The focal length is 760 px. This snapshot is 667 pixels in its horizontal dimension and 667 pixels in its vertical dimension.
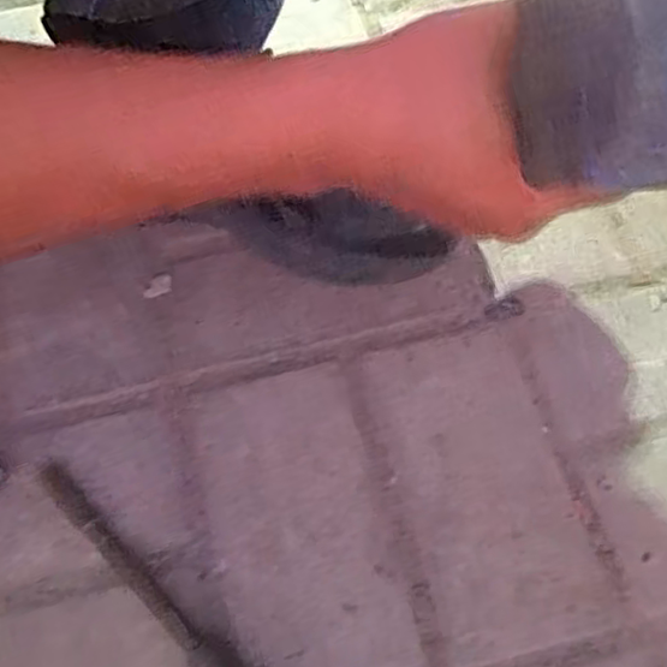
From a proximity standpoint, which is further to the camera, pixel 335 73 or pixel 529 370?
pixel 529 370

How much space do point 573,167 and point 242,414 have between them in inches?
10.37

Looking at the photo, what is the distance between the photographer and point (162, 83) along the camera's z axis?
0.850 feet

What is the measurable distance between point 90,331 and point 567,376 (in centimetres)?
28.6

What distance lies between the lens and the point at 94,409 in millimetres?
438

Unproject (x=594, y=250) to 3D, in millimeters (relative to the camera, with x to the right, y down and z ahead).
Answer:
(166, -52, 481)

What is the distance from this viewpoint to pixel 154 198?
10.86 inches

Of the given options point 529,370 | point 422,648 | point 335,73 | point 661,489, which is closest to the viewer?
point 335,73

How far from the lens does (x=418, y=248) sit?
46.7 cm

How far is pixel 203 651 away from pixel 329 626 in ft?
0.201

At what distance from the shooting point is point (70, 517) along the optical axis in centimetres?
39.6

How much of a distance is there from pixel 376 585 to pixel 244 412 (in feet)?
0.408

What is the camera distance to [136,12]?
1.164 ft

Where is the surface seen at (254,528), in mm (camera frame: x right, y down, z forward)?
(-42, 103, 392)

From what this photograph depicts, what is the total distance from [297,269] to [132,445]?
145 millimetres

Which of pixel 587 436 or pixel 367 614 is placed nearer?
pixel 367 614

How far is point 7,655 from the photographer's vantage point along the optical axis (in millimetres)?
364

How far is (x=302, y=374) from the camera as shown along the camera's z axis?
1.452 ft

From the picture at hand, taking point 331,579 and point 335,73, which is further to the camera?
point 331,579

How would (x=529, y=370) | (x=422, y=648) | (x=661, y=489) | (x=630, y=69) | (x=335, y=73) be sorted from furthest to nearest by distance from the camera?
(x=529, y=370) > (x=661, y=489) > (x=422, y=648) > (x=335, y=73) > (x=630, y=69)

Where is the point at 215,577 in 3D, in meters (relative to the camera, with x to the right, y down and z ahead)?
(-0.060, 0.124, 0.378)

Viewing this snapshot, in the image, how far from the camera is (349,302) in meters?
0.468

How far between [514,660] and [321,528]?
0.116m
